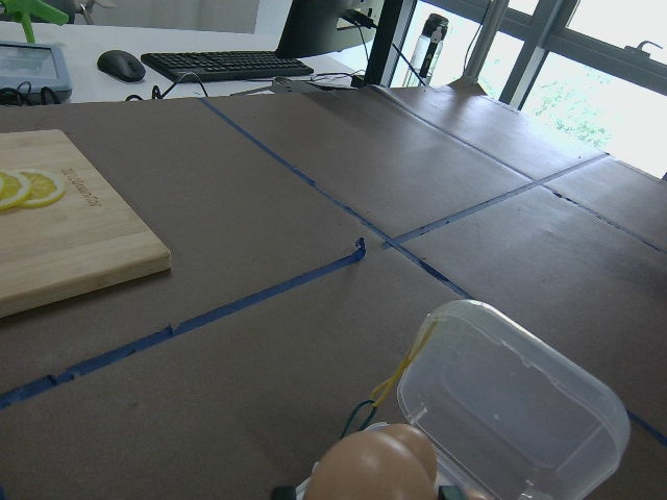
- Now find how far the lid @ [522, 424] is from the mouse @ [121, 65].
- 0.997 meters
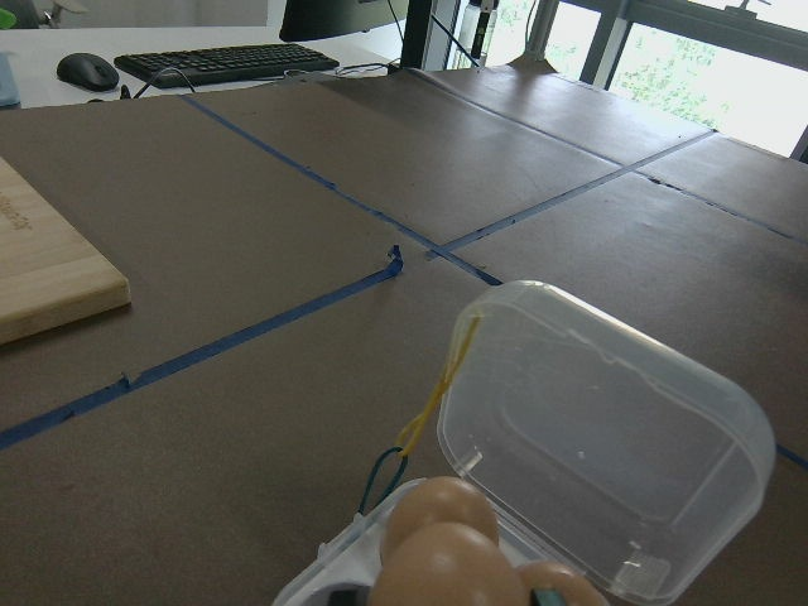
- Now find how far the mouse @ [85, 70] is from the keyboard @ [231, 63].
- 0.275 meters
